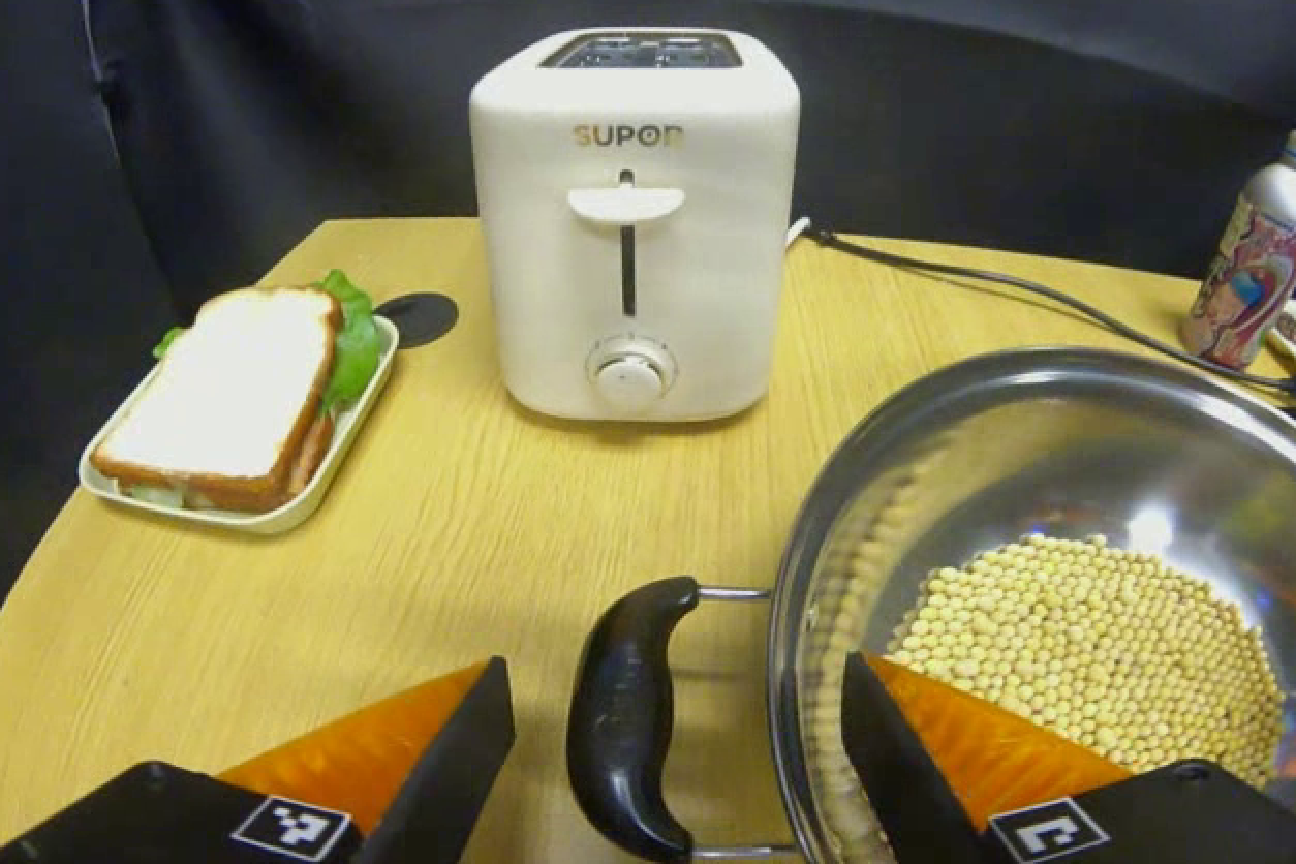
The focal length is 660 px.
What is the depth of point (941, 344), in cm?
34.7
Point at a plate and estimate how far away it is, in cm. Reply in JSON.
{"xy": [294, 511], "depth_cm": 20.7}
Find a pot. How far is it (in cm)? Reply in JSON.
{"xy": [1065, 443], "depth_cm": 22.3}
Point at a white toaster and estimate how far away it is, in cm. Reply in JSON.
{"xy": [633, 118], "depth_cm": 18.5}
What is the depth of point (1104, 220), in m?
0.534
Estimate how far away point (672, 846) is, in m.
0.102
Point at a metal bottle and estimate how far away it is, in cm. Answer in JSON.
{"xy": [1241, 267], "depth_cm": 30.4}
